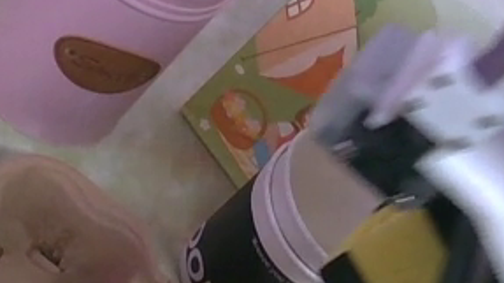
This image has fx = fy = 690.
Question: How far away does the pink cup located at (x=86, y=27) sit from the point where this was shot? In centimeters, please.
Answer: 34.4

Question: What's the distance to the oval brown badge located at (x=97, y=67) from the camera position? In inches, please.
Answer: 14.4

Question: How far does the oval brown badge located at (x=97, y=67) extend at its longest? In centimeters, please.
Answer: 5.2

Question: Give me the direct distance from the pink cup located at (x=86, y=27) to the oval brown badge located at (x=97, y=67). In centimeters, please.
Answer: 2.7

